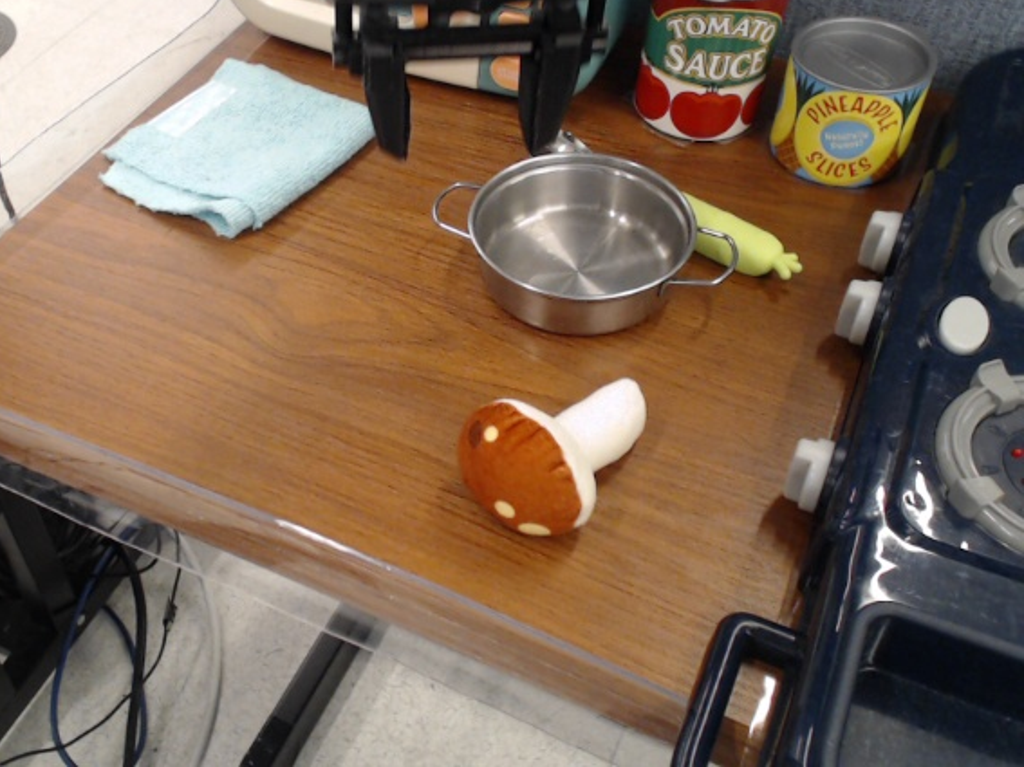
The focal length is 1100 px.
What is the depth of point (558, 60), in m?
0.40
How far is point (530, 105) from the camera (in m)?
0.43
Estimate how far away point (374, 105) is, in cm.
40.2
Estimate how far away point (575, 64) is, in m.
0.40
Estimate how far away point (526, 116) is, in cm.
43.8
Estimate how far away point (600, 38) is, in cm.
40.5
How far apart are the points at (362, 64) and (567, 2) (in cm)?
7.9
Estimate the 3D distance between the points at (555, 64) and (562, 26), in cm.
1.4
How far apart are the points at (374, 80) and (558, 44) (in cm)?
6.7
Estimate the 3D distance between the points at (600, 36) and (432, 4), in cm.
6.7
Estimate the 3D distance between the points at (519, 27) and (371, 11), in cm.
5.5
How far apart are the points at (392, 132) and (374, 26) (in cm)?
4.2
